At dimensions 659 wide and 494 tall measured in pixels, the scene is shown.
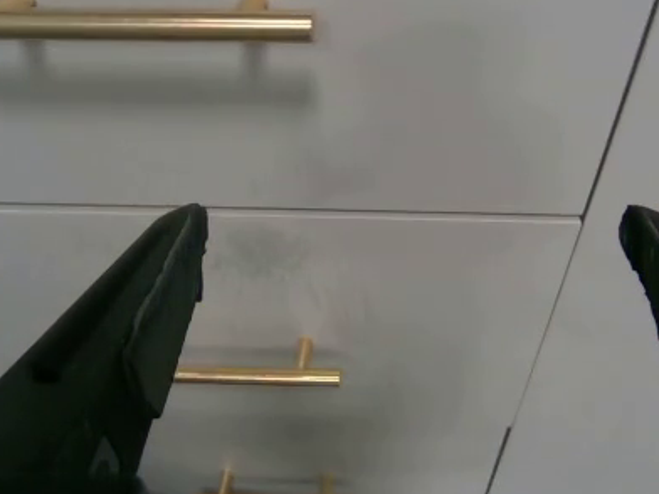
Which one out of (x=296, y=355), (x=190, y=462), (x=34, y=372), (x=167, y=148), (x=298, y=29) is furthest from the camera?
(x=190, y=462)

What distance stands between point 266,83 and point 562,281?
0.687 feet

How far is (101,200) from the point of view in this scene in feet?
0.94

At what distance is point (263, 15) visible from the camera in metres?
0.18

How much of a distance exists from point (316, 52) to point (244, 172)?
73 mm

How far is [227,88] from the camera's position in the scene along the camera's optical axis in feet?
0.78

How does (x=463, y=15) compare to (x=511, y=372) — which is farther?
(x=511, y=372)

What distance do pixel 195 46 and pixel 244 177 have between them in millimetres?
68

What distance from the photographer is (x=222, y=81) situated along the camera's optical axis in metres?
0.24

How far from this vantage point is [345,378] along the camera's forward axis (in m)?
0.40

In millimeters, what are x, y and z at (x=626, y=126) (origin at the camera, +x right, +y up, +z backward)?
(138, 56, -242)

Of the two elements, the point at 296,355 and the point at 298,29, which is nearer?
the point at 298,29

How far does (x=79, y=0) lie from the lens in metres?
0.21

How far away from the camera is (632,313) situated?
0.34 metres

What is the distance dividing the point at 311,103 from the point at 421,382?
0.24 metres

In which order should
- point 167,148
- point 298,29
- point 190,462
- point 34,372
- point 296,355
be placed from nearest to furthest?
1. point 34,372
2. point 298,29
3. point 167,148
4. point 296,355
5. point 190,462

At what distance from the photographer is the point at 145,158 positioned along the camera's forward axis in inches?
10.55

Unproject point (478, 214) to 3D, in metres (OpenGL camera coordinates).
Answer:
(0.079, 0.017, -0.283)

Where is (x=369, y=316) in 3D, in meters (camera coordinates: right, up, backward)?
(0.025, -0.043, -0.343)

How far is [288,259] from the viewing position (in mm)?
309

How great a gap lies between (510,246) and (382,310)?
89 millimetres

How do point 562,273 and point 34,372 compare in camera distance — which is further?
point 562,273

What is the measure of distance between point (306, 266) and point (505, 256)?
0.364 ft
